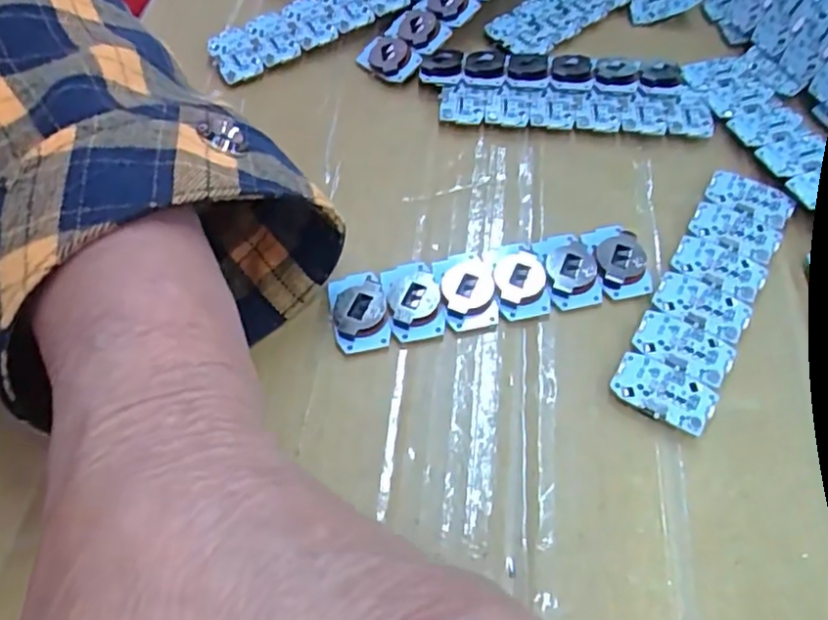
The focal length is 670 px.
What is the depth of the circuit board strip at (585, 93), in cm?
27.5
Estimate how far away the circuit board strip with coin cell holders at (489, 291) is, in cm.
22.5
